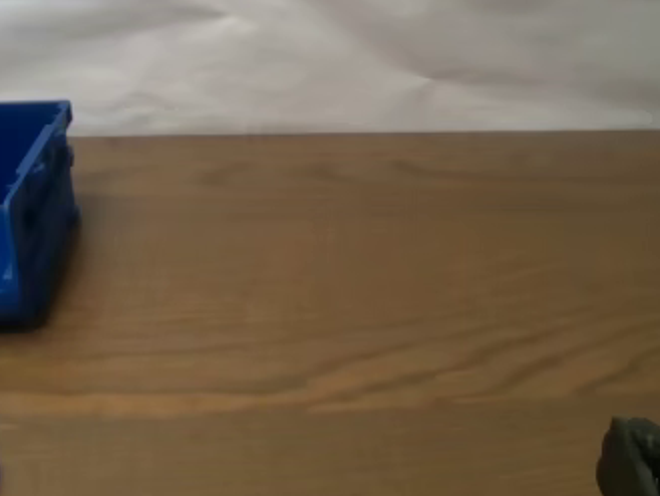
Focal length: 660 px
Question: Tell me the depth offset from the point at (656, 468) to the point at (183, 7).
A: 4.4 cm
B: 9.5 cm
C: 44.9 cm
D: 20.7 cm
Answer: C

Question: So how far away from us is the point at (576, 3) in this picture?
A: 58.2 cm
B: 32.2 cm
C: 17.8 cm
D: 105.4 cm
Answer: A

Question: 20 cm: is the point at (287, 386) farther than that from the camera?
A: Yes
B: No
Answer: A

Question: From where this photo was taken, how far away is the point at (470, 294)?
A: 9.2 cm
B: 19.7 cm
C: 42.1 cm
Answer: C

